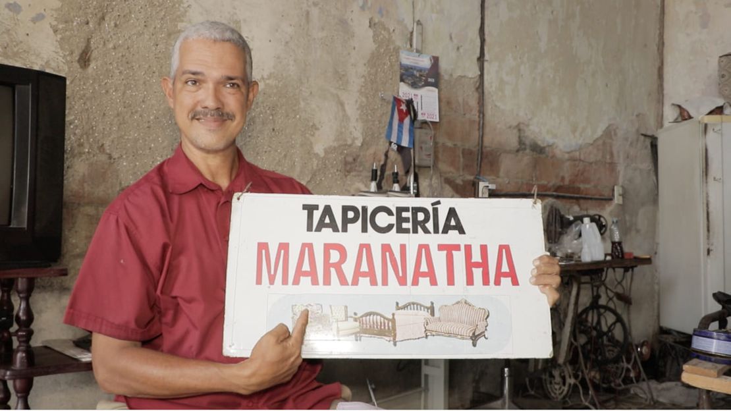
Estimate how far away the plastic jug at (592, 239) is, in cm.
354.5
